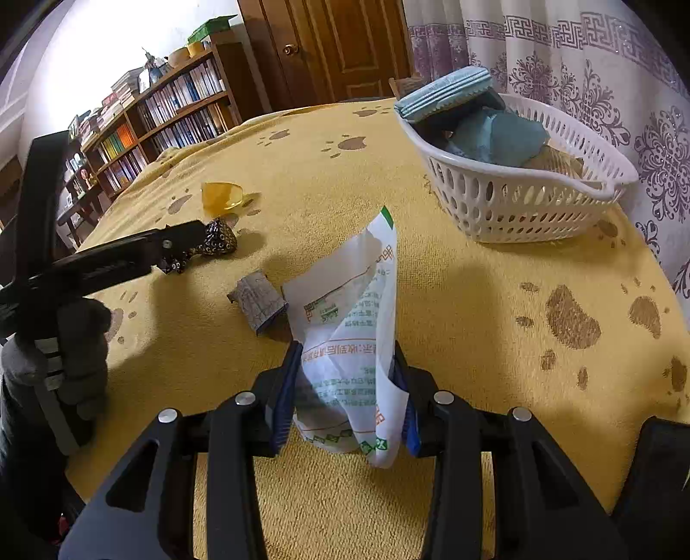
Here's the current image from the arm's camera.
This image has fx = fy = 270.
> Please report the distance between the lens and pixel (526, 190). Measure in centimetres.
9.4
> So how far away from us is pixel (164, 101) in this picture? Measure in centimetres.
99.8
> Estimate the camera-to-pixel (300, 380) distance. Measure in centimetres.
9.8
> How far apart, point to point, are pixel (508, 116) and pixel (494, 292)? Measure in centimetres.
10.6
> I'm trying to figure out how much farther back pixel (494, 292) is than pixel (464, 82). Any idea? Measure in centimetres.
4.4
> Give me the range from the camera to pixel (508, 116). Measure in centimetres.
10.9
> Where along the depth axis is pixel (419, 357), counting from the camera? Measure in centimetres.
12.3
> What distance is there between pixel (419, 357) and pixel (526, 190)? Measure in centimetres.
9.5
